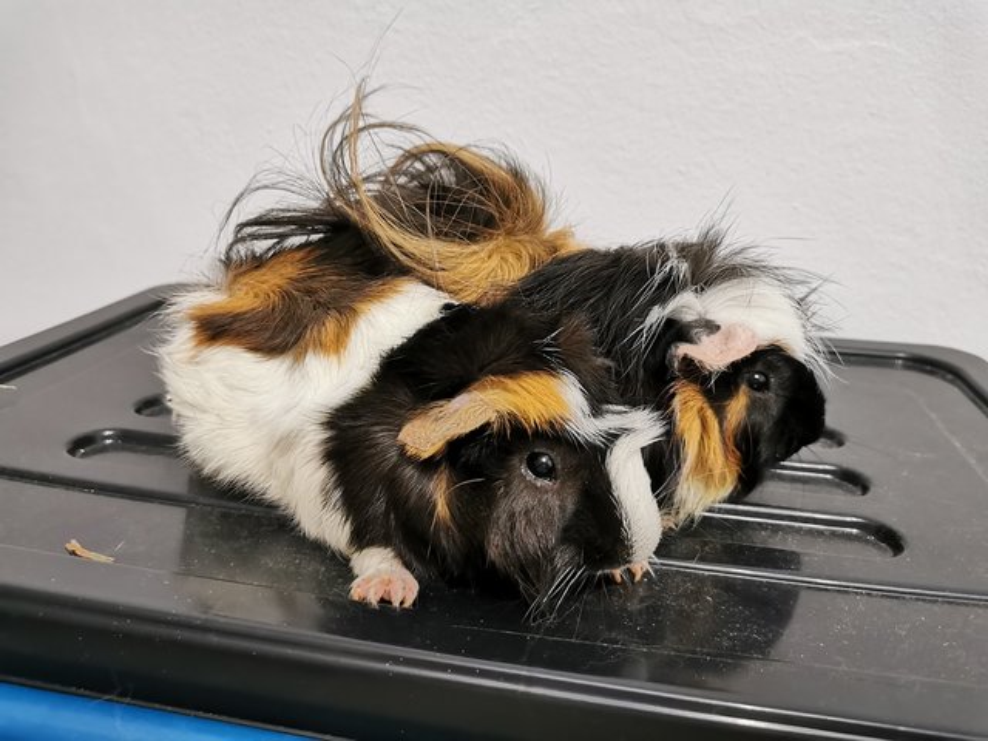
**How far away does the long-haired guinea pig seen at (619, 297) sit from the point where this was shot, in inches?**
About 22.4 in from the camera.

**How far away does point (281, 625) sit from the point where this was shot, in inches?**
About 20.7 in from the camera.

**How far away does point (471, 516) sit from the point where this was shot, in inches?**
About 21.3 in from the camera.

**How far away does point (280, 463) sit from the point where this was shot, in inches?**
About 23.3 in from the camera.

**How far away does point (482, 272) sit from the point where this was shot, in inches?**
About 23.4 in from the camera.

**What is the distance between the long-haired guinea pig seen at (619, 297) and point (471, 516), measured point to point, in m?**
I get 0.093 m.

